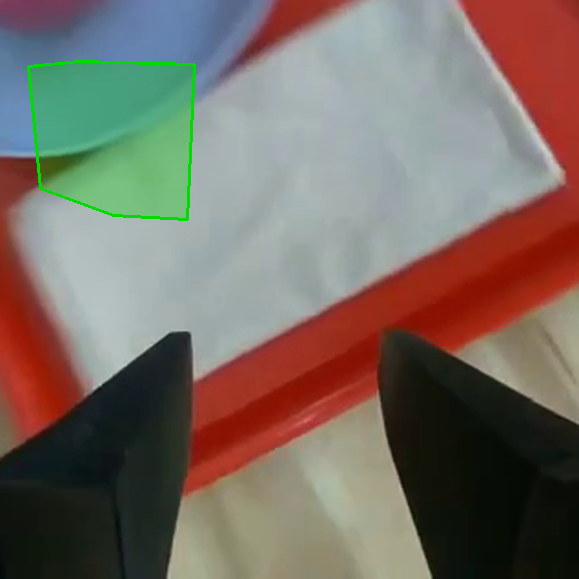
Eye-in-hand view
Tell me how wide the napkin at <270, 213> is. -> 0.117 meters.
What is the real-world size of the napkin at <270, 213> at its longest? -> 0.235 meters.
